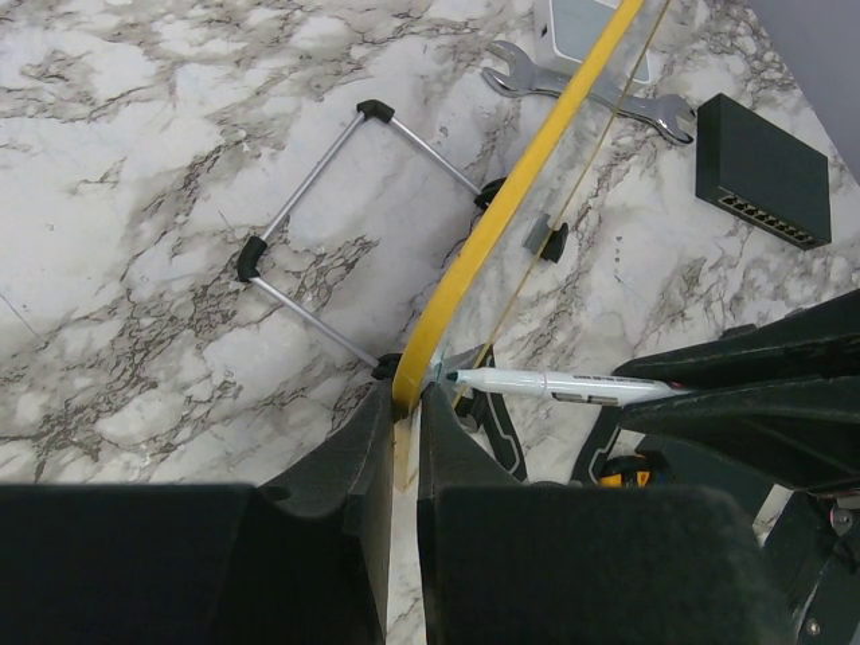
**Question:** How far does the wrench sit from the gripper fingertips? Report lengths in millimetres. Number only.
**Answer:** 439

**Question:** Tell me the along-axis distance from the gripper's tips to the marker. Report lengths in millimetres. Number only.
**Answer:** 15

